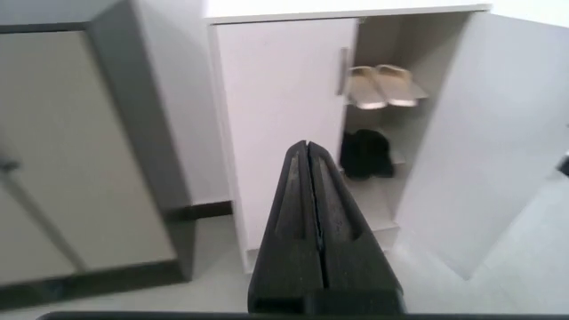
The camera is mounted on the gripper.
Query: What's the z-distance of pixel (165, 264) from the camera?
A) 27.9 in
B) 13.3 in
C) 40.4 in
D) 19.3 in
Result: A
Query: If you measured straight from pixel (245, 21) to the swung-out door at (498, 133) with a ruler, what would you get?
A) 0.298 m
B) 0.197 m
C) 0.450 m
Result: C
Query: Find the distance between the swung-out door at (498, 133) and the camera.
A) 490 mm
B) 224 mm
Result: A
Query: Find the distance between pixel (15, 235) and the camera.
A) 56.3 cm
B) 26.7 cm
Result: A
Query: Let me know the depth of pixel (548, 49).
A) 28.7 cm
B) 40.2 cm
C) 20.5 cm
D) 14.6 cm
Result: B
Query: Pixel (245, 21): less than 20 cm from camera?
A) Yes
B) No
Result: B
